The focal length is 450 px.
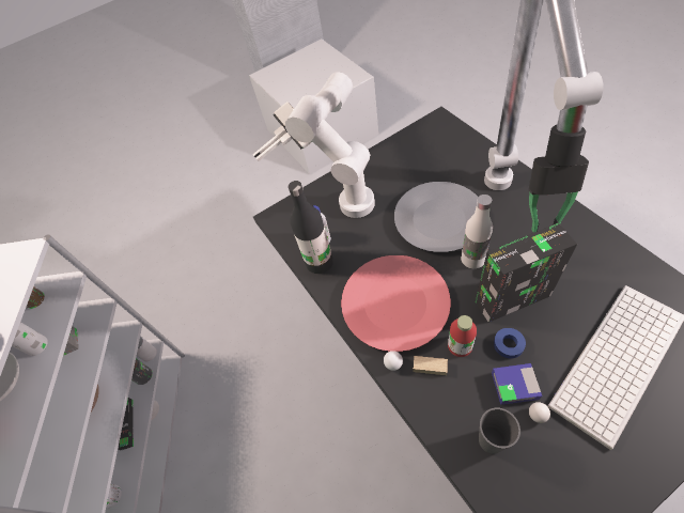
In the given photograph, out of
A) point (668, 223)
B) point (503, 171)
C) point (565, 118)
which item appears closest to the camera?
point (565, 118)

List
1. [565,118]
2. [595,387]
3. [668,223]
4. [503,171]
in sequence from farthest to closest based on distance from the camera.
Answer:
1. [668,223]
2. [503,171]
3. [595,387]
4. [565,118]

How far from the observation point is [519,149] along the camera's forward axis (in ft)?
7.971

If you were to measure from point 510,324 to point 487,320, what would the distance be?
51 millimetres

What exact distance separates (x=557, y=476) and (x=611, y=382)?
226 mm

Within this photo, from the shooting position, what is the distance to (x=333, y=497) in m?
1.613

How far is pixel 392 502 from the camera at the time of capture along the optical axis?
1.579 m

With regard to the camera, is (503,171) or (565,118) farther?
(503,171)

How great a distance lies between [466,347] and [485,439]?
0.209 m

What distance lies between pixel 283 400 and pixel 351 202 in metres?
0.978

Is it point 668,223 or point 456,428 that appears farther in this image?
point 668,223

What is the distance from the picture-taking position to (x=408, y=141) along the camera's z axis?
1.421 m

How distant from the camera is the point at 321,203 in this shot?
1.326 meters

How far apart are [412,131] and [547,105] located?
5.156 feet

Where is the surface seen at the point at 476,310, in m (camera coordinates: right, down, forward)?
(0.321, 0.129, 1.070)

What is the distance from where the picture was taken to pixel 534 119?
2541mm

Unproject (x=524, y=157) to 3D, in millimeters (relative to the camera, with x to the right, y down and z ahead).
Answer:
(975, -529, 2391)

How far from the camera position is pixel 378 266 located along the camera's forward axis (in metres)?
1.159

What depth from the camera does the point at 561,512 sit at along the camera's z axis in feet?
2.707

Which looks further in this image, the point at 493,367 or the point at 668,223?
the point at 668,223

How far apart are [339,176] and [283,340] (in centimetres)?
103.8

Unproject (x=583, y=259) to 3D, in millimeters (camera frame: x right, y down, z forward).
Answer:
(597, 7, 1108)

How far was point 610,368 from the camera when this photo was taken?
3.080ft
